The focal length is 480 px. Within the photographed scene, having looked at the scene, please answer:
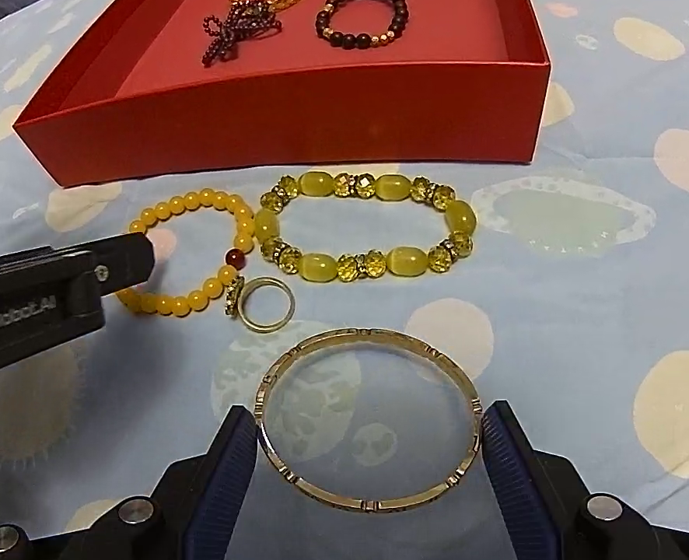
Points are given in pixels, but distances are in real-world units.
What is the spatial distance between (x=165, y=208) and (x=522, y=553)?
18.8 cm

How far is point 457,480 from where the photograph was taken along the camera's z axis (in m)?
0.13

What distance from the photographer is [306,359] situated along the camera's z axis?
15.9 centimetres

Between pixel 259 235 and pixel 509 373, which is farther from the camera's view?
pixel 259 235

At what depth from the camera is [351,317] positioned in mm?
164

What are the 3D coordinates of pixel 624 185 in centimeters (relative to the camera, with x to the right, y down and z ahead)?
(11.3, -4.0, 17.0)

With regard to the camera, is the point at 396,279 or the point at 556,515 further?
the point at 396,279

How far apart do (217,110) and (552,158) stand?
5.40 inches

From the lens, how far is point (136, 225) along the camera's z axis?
0.657 ft

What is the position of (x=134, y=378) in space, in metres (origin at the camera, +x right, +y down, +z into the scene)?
(-0.079, 0.036, 0.167)

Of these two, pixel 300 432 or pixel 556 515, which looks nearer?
pixel 556 515

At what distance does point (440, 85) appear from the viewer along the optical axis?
0.16m

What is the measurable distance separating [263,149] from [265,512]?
140 mm

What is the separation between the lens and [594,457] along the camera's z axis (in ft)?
0.41

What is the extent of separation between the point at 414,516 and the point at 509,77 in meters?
0.14

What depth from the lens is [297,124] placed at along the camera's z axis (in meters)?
0.18

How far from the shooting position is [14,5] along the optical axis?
2.701 feet

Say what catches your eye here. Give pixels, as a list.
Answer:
- thin gold bangle (368, 502)
